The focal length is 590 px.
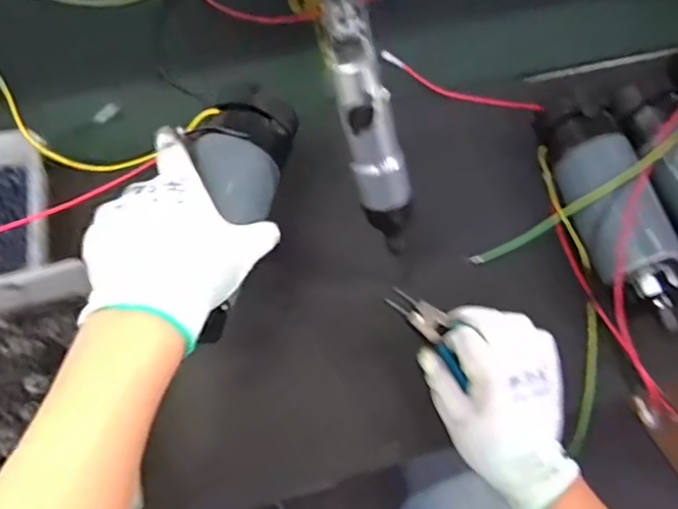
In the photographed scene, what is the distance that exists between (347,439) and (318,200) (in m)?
0.22

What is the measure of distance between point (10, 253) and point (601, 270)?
537mm

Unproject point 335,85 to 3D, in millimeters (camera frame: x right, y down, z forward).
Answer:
(1, -112, 410)

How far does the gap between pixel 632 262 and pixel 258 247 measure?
31.4 centimetres

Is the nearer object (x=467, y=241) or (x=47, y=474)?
(x=47, y=474)

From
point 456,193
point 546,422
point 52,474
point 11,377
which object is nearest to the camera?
point 52,474

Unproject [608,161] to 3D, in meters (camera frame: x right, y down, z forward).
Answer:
(0.251, -0.084, 0.527)

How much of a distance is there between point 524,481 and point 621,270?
7.66 inches

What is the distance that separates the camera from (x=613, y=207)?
20.17 inches

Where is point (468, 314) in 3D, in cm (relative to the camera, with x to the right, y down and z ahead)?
(11.2, 5.1, 48.8)

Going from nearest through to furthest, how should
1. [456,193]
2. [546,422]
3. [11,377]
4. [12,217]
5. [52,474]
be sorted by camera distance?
[52,474] → [546,422] → [11,377] → [12,217] → [456,193]

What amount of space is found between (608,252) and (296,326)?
28.8 centimetres

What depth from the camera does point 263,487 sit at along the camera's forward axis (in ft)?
1.60

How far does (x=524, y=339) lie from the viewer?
0.47 metres

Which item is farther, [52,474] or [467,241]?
[467,241]

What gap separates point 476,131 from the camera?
2.166 ft

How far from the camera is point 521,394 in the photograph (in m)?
0.44

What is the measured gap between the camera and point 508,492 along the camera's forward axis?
0.45 meters

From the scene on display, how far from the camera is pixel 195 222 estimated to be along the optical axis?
40.2 centimetres

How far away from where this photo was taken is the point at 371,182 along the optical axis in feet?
1.50

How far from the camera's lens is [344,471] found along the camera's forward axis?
0.48 metres

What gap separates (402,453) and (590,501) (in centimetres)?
15.3

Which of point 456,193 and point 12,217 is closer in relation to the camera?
point 12,217
